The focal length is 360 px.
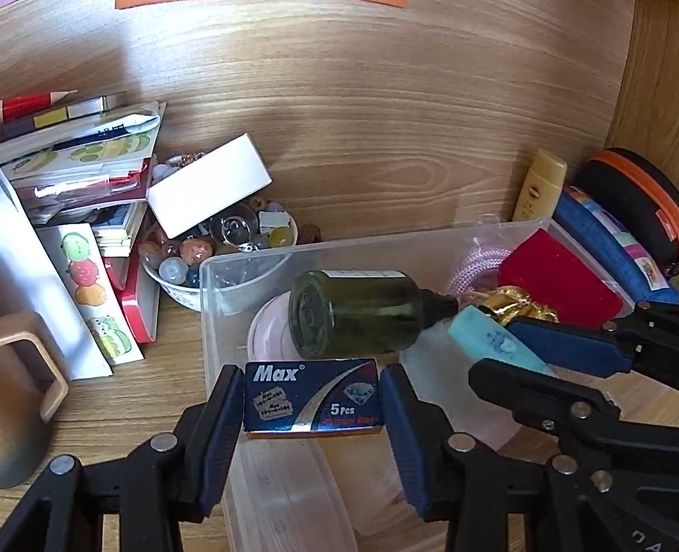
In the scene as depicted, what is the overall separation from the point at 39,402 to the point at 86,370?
0.04 m

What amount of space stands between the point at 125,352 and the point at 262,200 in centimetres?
14.2

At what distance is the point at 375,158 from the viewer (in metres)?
0.29

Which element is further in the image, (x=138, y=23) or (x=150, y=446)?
(x=138, y=23)

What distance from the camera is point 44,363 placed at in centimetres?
15.2

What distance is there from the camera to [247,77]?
222 millimetres

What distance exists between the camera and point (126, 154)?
141 mm

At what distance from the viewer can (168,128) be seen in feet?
0.74

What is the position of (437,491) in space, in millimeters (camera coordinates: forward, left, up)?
(67, -22, -47)

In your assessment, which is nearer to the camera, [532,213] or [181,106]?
[181,106]

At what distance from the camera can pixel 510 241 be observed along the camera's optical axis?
21.2 centimetres

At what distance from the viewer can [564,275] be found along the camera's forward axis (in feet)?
0.61

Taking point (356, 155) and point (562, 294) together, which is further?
point (356, 155)

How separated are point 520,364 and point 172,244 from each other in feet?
0.65

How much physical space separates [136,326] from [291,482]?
0.14 meters

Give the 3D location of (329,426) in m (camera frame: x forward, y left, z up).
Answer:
(0.109, 0.003, -0.049)

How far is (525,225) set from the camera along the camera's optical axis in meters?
0.24
